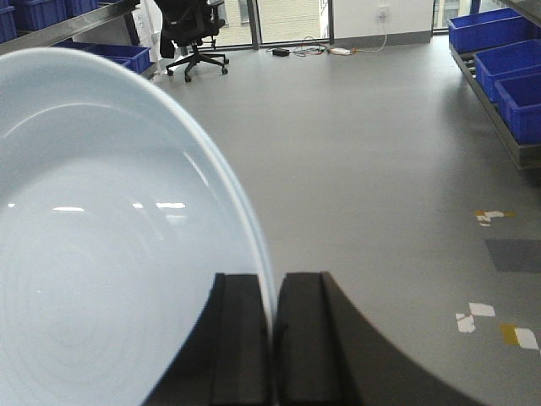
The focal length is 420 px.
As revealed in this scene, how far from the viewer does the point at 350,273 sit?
1.496m

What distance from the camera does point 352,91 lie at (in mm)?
3101

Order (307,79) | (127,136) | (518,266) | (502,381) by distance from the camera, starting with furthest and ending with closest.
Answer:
(307,79) > (518,266) > (502,381) > (127,136)

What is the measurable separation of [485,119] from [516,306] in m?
1.461

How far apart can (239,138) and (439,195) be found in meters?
1.266

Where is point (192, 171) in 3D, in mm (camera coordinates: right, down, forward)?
(-26, -6, 139)

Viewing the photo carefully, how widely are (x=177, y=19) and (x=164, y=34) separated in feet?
0.923

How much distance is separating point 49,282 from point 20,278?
0.012 metres

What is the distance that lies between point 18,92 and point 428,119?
8.635ft

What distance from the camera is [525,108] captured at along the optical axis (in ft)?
5.422

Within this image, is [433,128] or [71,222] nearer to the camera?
[71,222]

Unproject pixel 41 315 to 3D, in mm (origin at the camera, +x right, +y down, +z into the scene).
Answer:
(-84, 46, 155)

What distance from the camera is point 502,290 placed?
135.5cm

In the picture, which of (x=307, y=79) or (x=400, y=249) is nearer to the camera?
(x=400, y=249)

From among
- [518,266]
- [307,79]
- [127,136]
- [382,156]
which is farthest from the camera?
[307,79]

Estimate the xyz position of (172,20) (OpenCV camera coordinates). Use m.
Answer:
(-0.852, -1.474, 3.696)

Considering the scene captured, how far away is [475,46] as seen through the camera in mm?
2850

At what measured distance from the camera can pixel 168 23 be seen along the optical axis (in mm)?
3752

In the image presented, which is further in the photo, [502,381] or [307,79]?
[307,79]

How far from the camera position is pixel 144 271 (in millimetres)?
146

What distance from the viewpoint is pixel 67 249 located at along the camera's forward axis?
0.153 meters

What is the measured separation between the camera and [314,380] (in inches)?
3.01

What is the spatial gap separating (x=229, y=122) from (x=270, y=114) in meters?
0.293
